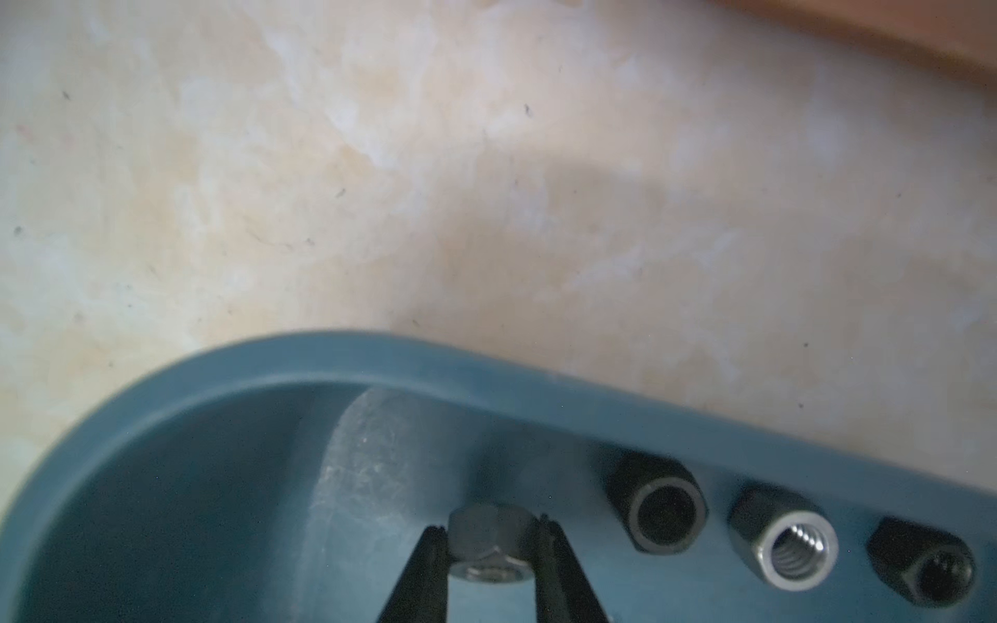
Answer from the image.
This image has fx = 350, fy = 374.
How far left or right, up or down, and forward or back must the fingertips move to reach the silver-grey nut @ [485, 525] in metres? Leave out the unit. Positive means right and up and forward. [-0.002, +0.006, -0.003]
